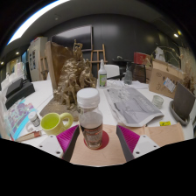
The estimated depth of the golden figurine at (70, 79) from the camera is 12.2 inches.
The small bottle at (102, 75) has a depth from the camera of 22.2 inches.
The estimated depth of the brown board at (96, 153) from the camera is 7.6 inches.
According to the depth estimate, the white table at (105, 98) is 19.4 inches from the camera.
